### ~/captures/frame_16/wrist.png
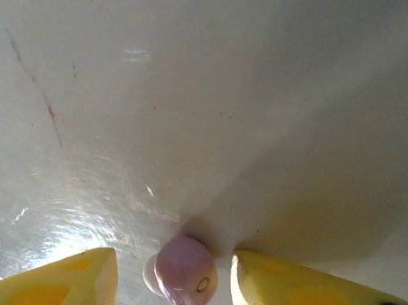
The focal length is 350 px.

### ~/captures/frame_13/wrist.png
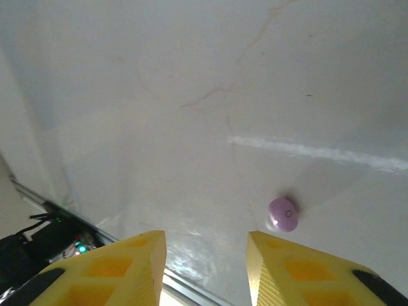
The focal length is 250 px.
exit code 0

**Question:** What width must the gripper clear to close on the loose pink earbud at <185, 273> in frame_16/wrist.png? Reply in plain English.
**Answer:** Just about 1.8 cm.

